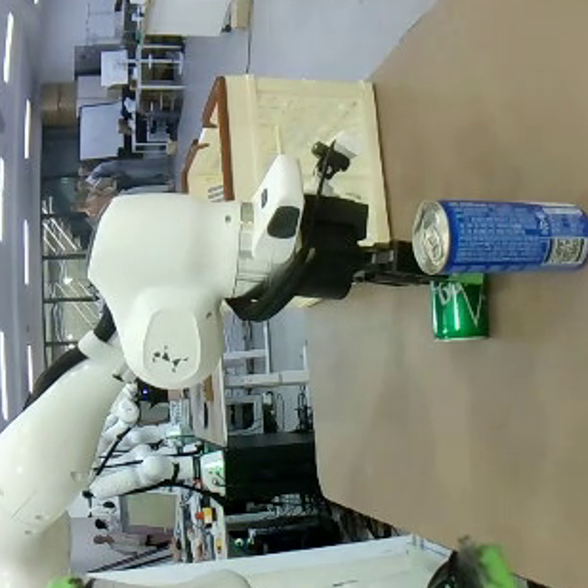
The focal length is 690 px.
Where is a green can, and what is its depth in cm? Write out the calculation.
Position in the image: (461, 294)
Opposite edges: (431, 309), (486, 306)
Size in the image = sqrt((486 - 431)^2 + (309 - 306)^2) = 55 px
Real size ≈ 5.3 cm
Depth = focal length * real size / size in the image = 690 * 5.3 / 55 = 66.5 cm
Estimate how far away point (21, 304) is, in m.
5.14
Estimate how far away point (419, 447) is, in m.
0.80
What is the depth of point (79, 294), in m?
5.29
